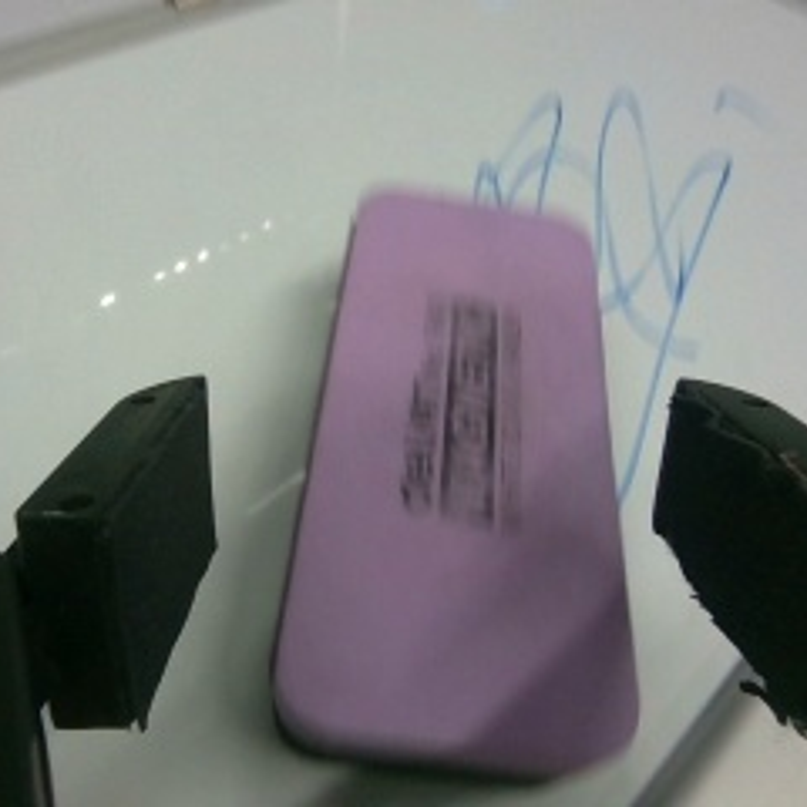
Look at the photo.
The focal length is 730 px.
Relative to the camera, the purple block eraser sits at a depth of 0.106 meters.
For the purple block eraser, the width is 0.049 meters.
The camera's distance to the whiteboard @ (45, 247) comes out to 0.177 meters.
